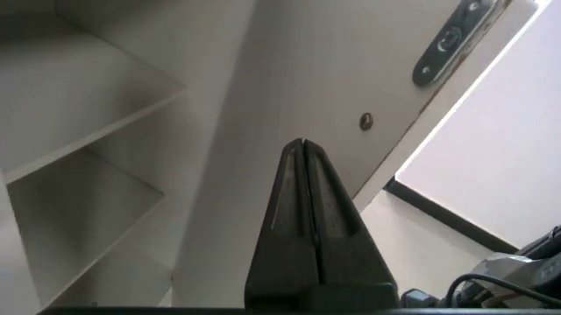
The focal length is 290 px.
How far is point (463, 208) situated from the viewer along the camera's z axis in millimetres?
1279

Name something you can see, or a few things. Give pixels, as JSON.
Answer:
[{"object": "hinge plate", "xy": [447, 43]}]

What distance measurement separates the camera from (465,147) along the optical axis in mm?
1168

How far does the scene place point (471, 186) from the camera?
4.019 ft

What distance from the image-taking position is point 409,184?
133.9 cm

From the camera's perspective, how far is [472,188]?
1223 millimetres

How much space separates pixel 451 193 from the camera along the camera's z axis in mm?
1271
